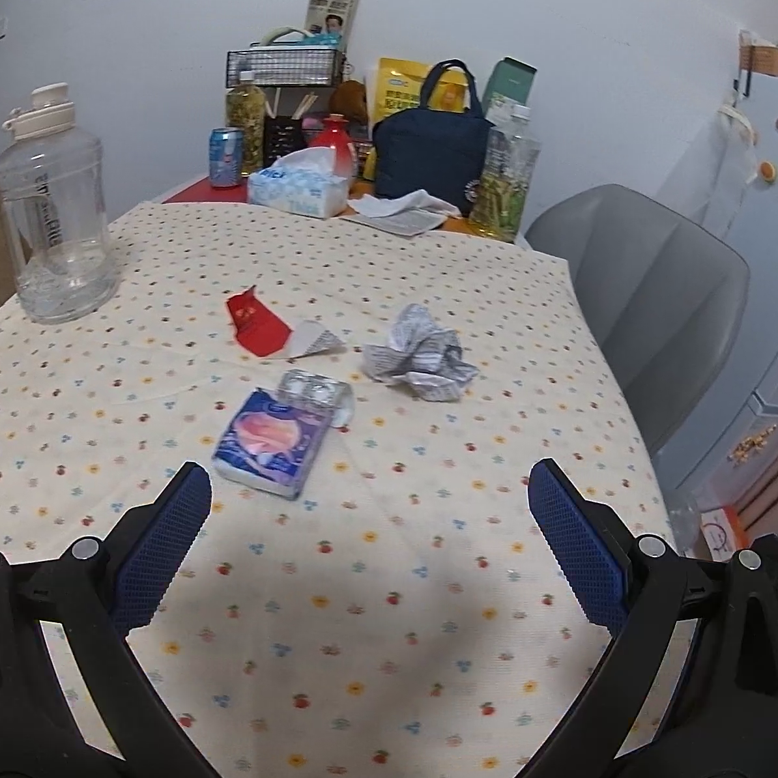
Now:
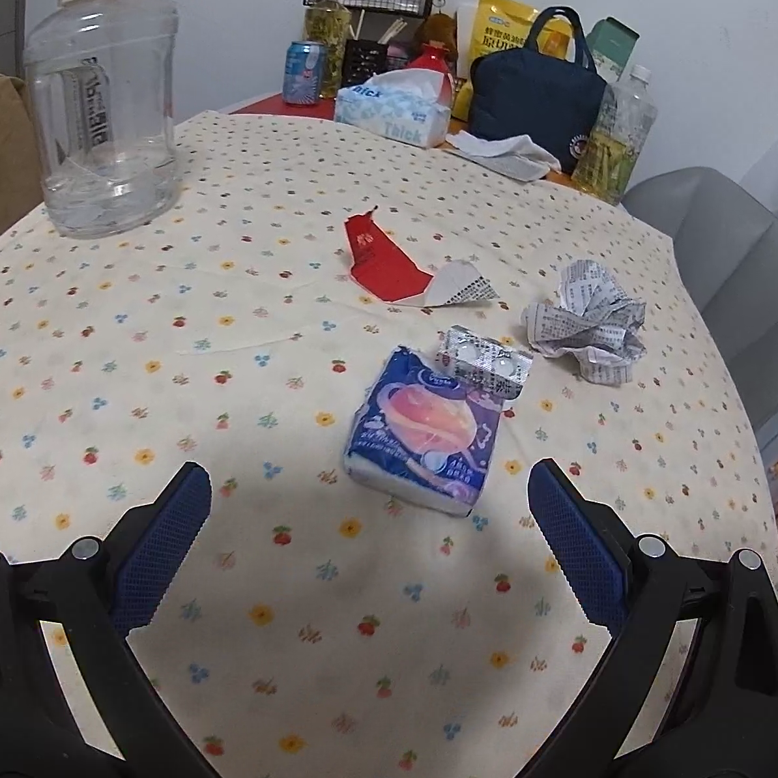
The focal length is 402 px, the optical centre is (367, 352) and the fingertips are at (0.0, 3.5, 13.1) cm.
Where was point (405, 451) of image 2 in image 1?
[245, 453]
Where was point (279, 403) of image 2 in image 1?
[178, 432]
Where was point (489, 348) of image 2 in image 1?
[313, 382]
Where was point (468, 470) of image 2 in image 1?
[286, 463]
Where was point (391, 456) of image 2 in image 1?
[236, 457]
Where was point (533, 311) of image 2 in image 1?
[365, 351]
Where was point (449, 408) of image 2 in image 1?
[281, 425]
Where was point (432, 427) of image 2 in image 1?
[266, 438]
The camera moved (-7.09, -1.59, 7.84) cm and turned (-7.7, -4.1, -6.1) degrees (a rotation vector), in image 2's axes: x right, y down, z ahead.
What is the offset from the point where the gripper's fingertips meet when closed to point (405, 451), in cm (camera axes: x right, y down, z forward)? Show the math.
Same point in image 1: (245, 453)
Lens distortion: too large to triangulate
Depth by eye ≈ 14.5 cm
Right of the camera = (x − centre x) × depth ÷ focal length = (405 − 367) × 14.5 ÷ 402 = 1.4 cm
Down from the camera = (y − centre y) × depth ÷ focal length = (451 − 352) × 14.5 ÷ 402 = 3.6 cm
From the fingertips = (right, down, depth) − fingertips = (1.4, 3.6, 14.5) − (0.0, 3.5, 13.1) = (1.4, 0.1, 1.4) cm
Between the fingers? maybe
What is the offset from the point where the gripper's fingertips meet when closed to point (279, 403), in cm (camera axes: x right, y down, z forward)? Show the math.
Same point in image 1: (178, 432)
Lens distortion: too large to triangulate
Depth by eye ≈ 17.4 cm
Right of the camera = (x − centre x) × depth ÷ focal length = (279 − 367) × 17.4 ÷ 402 = -3.8 cm
Down from the camera = (y − centre y) × depth ÷ focal length = (403 − 352) × 17.4 ÷ 402 = 2.2 cm
From the fingertips = (right, down, depth) − fingertips = (-3.8, 2.2, 17.4) − (0.0, 3.5, 13.1) = (-3.8, -1.3, 4.3) cm
Between the fingers? no
